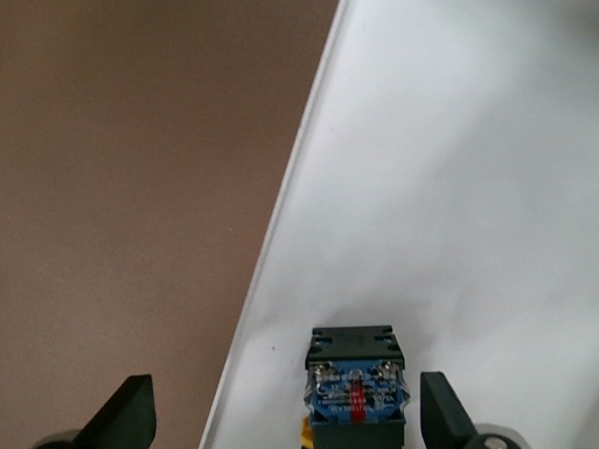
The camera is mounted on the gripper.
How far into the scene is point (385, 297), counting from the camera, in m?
0.186 meters
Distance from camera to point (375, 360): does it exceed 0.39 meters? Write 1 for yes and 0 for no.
0
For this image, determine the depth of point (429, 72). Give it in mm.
165 millimeters
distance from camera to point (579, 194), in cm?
17.2 centimeters
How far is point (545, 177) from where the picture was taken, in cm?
17.1 centimeters
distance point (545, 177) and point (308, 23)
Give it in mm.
199 millimeters
